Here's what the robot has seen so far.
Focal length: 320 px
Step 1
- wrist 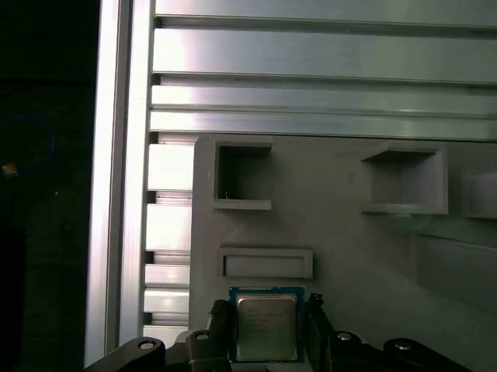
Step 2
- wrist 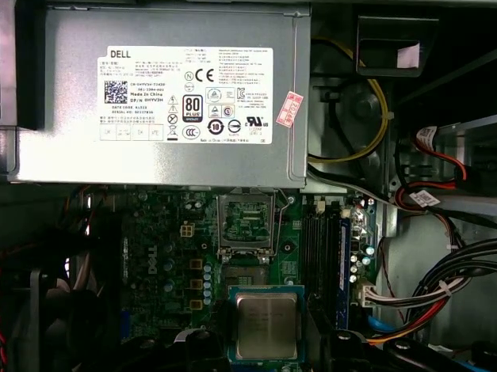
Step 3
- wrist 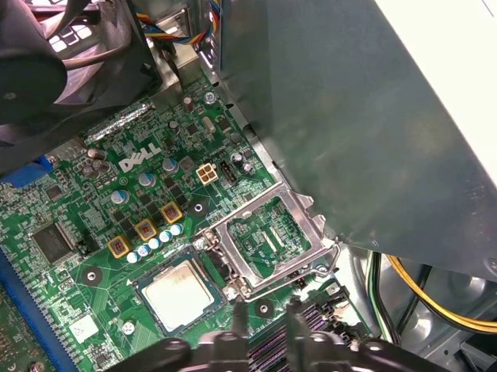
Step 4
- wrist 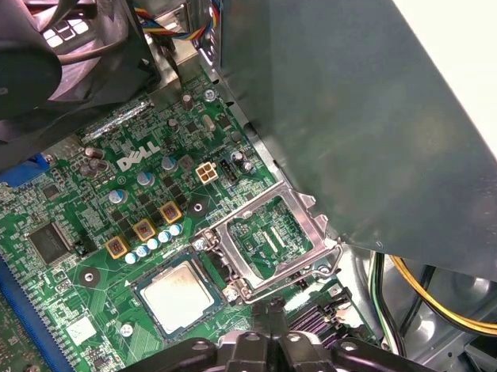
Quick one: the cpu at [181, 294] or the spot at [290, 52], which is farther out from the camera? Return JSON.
{"estimate": "cpu at [181, 294]"}
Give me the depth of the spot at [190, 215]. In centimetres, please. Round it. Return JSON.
{"estimate_cm": 19}
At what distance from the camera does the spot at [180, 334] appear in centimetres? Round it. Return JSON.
{"estimate_cm": 18}
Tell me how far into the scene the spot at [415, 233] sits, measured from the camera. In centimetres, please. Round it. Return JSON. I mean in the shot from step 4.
{"estimate_cm": 10}
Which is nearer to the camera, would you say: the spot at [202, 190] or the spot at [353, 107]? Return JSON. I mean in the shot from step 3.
{"estimate": "spot at [353, 107]"}
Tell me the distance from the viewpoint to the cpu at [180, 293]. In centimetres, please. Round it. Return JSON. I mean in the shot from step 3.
{"estimate_cm": 19}
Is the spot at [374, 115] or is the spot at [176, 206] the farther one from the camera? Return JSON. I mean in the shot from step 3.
{"estimate": "spot at [176, 206]"}
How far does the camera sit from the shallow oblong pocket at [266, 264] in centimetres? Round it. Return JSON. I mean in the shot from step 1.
{"estimate_cm": 19}
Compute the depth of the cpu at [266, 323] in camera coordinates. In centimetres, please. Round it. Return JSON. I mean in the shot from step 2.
{"estimate_cm": 15}
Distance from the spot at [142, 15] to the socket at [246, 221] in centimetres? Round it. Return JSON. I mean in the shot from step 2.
{"estimate_cm": 19}
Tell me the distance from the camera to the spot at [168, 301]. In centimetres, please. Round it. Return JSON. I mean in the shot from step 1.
{"estimate_cm": 21}
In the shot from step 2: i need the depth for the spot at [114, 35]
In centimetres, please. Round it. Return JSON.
{"estimate_cm": 14}
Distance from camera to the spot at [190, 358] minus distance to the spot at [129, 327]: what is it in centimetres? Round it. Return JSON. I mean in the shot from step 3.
{"estimate_cm": -9}
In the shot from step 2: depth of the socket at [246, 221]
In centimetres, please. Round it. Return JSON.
{"estimate_cm": 28}
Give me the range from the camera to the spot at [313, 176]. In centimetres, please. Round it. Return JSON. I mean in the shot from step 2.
{"estimate_cm": 27}
